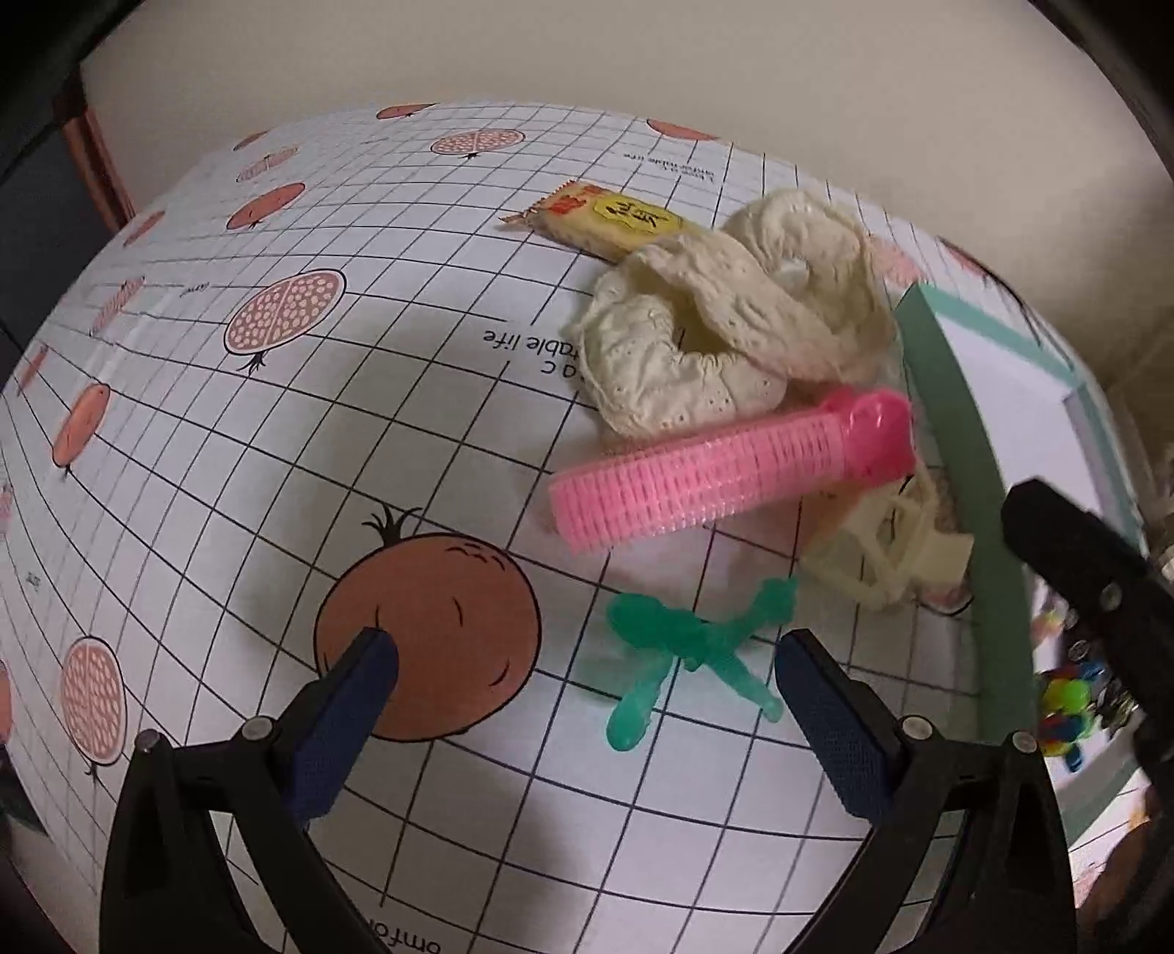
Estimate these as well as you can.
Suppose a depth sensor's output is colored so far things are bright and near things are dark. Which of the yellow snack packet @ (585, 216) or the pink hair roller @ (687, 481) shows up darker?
the pink hair roller
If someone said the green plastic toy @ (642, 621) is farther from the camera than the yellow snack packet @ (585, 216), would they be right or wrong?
wrong
